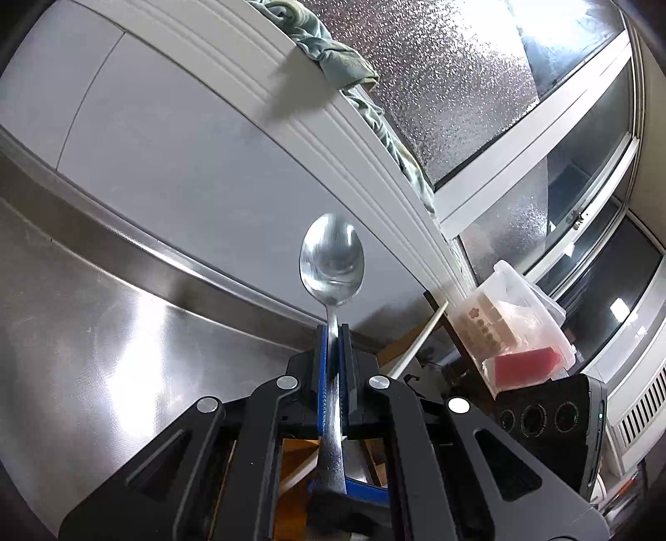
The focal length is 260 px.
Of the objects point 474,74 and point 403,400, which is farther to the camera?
point 474,74

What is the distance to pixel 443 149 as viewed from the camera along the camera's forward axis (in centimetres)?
27.1

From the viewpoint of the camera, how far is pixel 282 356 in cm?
31.6

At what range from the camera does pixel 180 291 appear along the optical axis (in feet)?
0.73

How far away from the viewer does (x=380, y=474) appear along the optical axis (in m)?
0.26

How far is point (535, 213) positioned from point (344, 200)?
0.49 metres

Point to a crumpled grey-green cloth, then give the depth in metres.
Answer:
[333, 54], 0.131 metres

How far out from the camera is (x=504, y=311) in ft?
1.03

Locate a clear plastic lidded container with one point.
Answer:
(516,316)

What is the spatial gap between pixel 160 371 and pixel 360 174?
24.7 cm

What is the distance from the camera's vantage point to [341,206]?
237mm

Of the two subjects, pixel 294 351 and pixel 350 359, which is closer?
pixel 350 359

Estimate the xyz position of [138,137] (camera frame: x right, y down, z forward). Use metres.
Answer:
(-0.147, -0.099, 0.133)

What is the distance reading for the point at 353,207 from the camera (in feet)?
0.79

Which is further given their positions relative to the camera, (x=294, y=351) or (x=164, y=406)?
(x=294, y=351)

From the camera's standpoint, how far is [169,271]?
0.670 ft

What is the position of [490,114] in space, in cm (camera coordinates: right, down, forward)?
(20.8, -20.4, 24.5)

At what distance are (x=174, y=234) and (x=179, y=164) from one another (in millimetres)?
69
